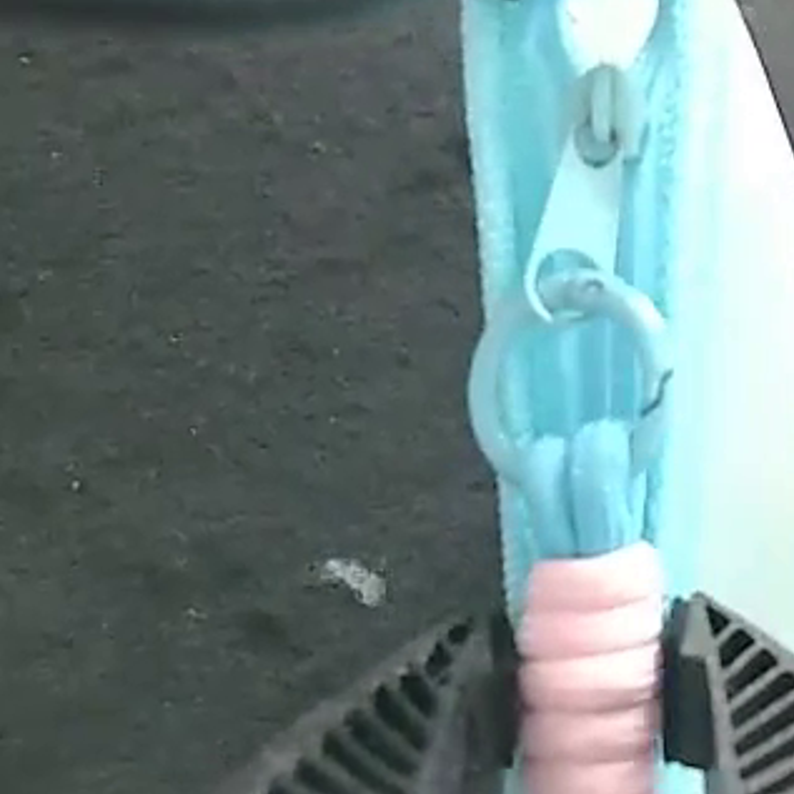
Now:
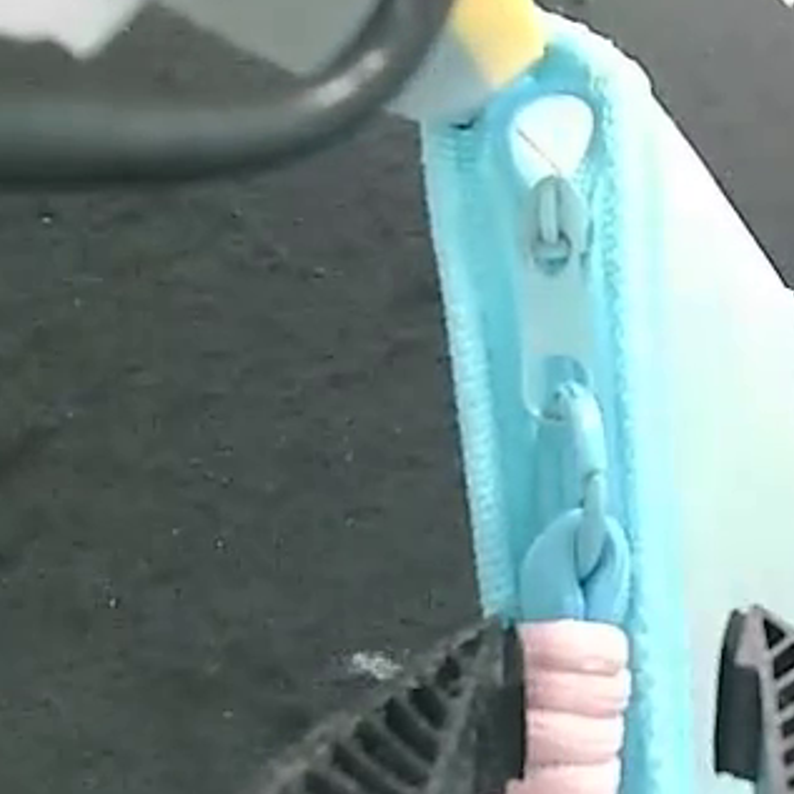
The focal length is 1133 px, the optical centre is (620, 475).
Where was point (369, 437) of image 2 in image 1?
[359, 331]
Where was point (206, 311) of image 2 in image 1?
[193, 178]
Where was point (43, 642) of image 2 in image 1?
[1, 521]
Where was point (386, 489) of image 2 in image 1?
[374, 389]
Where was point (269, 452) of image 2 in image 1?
[252, 337]
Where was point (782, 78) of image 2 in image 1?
out of view
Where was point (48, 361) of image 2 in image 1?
[20, 217]
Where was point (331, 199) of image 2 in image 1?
[334, 67]
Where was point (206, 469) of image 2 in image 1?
[184, 350]
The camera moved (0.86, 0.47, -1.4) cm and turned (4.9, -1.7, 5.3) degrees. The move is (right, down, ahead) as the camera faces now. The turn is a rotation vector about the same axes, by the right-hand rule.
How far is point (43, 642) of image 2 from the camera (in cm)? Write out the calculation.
Match in image 1: (1, 521)
Lens distortion: small
With the camera's turn undone = (1, 521) rotated by (-4.9, 1.7, -5.3) degrees = (50, 672)
Shift in y = 672 - 642 = 30 px
Pixels from centre = 672 - 475 = 197 px
Depth = (focal length · move down - pixels from centre · move ahead) / shift = (1133 · 0.47 - 197 · (-1.4)) / 30 = (532.51 - (-275.8)) / 30 = 808.31 / 30 = 26.9 cm
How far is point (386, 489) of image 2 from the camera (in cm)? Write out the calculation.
Match in image 1: (374, 389)
Lens distortion: small
With the camera's turn undone = (374, 389) rotated by (-4.9, 1.7, -5.3) degrees = (407, 507)
Shift in x = 407 - 386 = 21 px
Pixels from centre = 407 - 620 = -213 px
Depth = (focal length · move right - pixels from centre · move ahead) / shift = (1133 · 0.86 - (-213) · (-1.4)) / 21 = (974.38 - 298.2) / 21 = 676.18 / 21 = 32.2 cm
